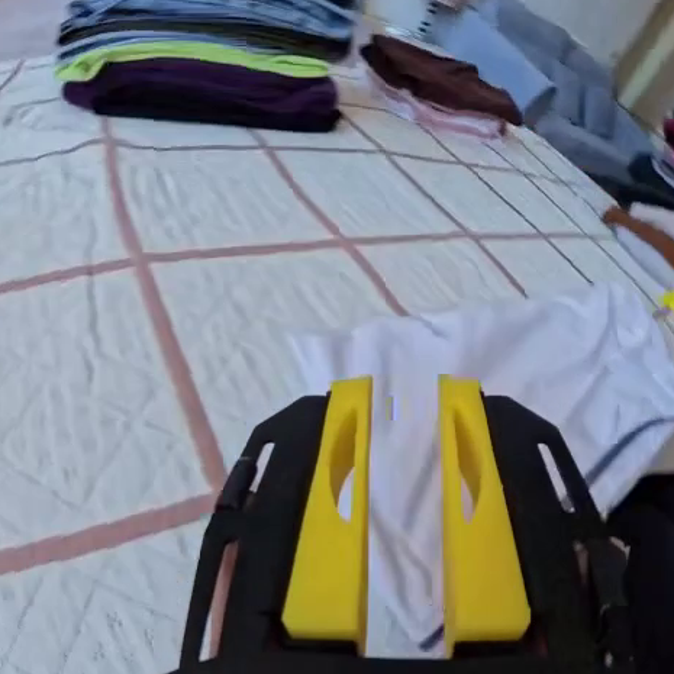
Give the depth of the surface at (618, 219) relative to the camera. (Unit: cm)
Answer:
The surface at (618, 219) appears at a camera distance of 77.3 cm.
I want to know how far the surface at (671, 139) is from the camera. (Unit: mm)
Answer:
From where the picture was taken, the surface at (671, 139) is about 603 mm away.
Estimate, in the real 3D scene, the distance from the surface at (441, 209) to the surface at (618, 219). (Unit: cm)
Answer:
The distance from the surface at (441, 209) to the surface at (618, 219) is 56.3 cm.
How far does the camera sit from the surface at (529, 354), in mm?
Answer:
From where the picture was taken, the surface at (529, 354) is about 377 mm away.
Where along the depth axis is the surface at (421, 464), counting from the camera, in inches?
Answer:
The range from the camera to the surface at (421, 464) is 10.4 in.
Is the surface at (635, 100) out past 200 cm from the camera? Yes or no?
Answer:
yes
